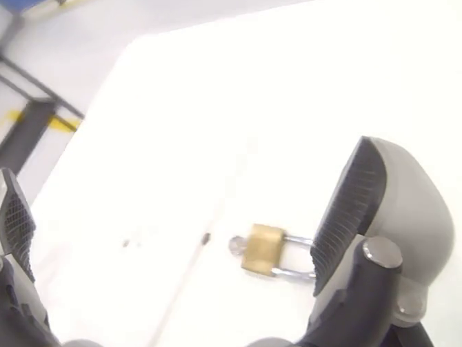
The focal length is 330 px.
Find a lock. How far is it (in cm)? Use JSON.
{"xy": [260, 252], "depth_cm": 30.8}
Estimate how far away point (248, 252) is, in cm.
31.4
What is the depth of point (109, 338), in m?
0.37
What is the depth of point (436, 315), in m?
0.21
